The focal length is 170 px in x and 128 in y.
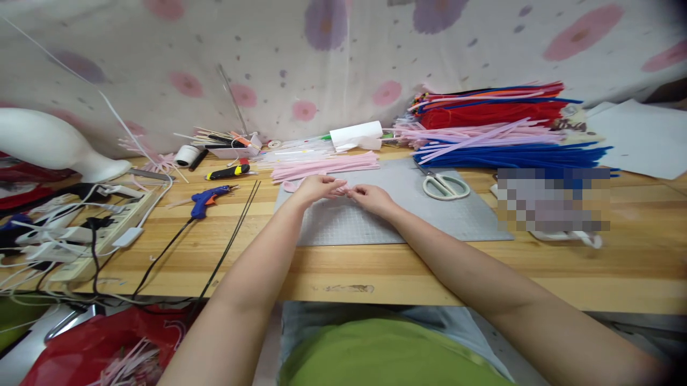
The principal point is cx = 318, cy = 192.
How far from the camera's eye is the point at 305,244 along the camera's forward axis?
1.121 feet

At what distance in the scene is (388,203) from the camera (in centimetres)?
29.8

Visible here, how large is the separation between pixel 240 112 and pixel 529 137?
0.75 meters

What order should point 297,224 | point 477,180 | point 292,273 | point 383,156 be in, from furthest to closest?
1. point 383,156
2. point 477,180
3. point 292,273
4. point 297,224

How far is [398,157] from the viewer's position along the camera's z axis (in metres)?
0.50

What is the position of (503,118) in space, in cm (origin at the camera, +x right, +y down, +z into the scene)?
(44.8, -23.9, 41.3)

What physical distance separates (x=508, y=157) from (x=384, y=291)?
450mm

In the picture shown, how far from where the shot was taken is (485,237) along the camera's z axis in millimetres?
308

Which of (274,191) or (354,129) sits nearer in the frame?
(274,191)

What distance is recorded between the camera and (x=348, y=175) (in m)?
0.47

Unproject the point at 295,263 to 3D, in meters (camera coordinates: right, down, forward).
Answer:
(-0.044, 0.177, 0.320)

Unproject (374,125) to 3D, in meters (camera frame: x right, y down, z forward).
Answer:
(0.161, -0.260, 0.496)

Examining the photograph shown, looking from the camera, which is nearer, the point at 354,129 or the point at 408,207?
the point at 408,207

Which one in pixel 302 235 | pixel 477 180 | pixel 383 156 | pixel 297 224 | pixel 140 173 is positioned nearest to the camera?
pixel 297 224

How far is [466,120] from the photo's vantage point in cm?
42.3

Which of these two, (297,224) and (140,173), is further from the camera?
(140,173)

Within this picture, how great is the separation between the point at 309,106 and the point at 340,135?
0.468 ft

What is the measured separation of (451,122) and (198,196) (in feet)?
2.31

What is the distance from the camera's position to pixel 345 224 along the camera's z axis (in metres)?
0.36

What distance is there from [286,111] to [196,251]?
543mm

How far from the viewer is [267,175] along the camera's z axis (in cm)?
51.8

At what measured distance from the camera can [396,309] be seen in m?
0.33

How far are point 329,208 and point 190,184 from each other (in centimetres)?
47.3
